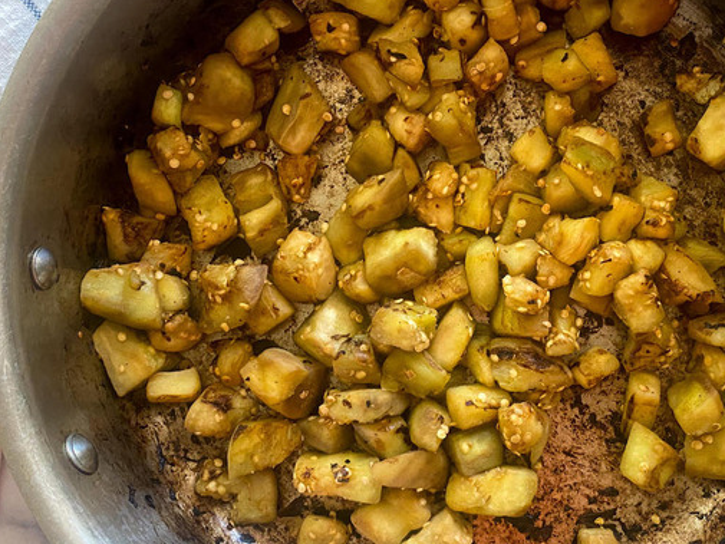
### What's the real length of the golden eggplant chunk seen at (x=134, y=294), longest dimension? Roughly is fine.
4 centimeters

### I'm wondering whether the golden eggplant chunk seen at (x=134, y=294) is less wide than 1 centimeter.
no

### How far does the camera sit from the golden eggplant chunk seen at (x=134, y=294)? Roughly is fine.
43 centimeters

